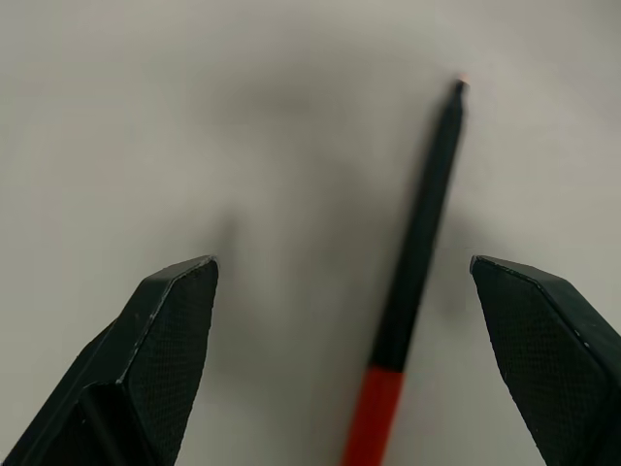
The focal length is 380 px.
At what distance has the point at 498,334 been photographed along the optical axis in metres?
0.087

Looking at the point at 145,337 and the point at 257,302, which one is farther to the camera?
the point at 257,302

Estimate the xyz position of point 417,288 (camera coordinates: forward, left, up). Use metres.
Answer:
(0.116, -0.032, -0.016)

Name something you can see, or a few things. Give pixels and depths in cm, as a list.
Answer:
- dark marker [418,244]: 12.0 cm

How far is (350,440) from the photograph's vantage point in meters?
0.103

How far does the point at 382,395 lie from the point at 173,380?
60 millimetres

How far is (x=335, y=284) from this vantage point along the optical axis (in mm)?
119

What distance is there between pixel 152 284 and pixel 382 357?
0.223ft

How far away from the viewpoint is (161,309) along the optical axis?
0.067m

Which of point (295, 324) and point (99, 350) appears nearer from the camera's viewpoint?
point (99, 350)

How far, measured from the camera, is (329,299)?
11.8cm

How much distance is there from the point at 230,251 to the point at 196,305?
0.133 feet

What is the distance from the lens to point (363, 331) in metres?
0.114

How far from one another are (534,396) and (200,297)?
72 mm

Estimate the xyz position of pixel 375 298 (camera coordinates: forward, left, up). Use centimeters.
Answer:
(11.7, -1.9, -1.9)

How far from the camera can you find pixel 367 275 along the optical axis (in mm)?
120

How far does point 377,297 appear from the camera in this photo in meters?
0.118

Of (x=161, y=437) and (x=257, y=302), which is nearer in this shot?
(x=161, y=437)
